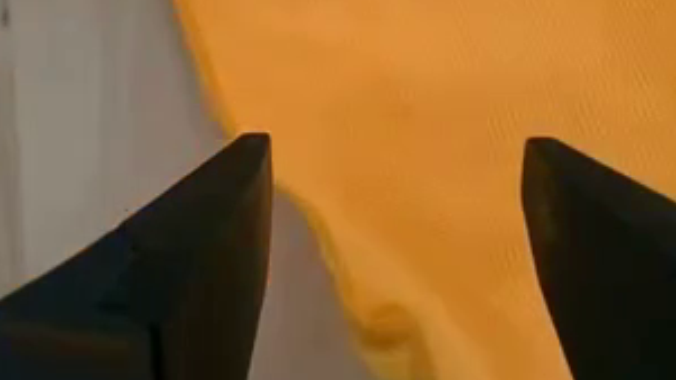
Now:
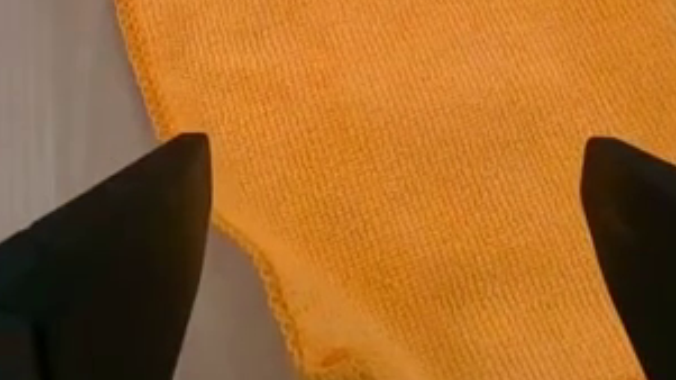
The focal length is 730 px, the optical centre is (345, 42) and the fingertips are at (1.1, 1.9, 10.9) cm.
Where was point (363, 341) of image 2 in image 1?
[410, 298]
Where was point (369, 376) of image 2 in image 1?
[415, 330]
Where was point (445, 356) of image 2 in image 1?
[482, 316]
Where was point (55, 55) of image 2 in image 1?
[101, 6]
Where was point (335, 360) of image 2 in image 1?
[385, 314]
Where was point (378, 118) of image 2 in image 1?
[420, 86]
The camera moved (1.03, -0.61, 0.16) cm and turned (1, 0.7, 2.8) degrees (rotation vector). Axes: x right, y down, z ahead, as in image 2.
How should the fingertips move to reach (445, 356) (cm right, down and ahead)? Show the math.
In image 1: (482, 316)
Lens distortion: small
Corrected for the turn = (482, 316) rotated by (-1, -0.7, -2.8) degrees = (487, 323)
Shift in x = 487 - 445 = 42 px
Pixels from centre = 487 - 345 = 142 px
Depth = (focal length * move right - pixels from centre * move ahead) / shift = (730 * 1.03 - 142 * 0.16) / 42 = (751.9 - 22.72) / 42 = 729.18 / 42 = 17.4 cm
Right of the camera = (x - centre x) * depth / focal length = (445 - 345) * 17.4 / 730 = 2.4 cm
Down from the camera = (y - centre y) * depth / focal length = (356 - 42) * 17.4 / 730 = 7.5 cm
Offset = (right, down, depth) - fingertips = (2.4, 7.5, 17.4) - (1.1, 1.9, 10.9) = (1.3, 5.6, 6.5) cm
Between the fingers? no
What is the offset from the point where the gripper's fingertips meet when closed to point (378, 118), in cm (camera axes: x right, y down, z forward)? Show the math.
In image 1: (420, 86)
Lens distortion: small
Corrected for the turn = (420, 86) rotated by (-1, -0.7, -2.8) degrees = (413, 95)
Shift in x = 413 - 378 = 35 px
Pixels from centre = 413 - 345 = 68 px
Depth = (focal length * move right - pixels from centre * move ahead) / shift = (730 * 1.03 - 68 * 0.16) / 35 = (751.9 - 10.88) / 35 = 741.02 / 35 = 21.2 cm
Right of the camera = (x - centre x) * depth / focal length = (378 - 345) * 21.2 / 730 = 1.0 cm
Down from the camera = (y - centre y) * depth / focal length = (118 - 42) * 21.2 / 730 = 2.2 cm
Offset = (right, down, depth) - fingertips = (1.0, 2.2, 21.2) - (1.1, 1.9, 10.9) = (-0.1, 0.3, 10.3) cm
Between the fingers? no
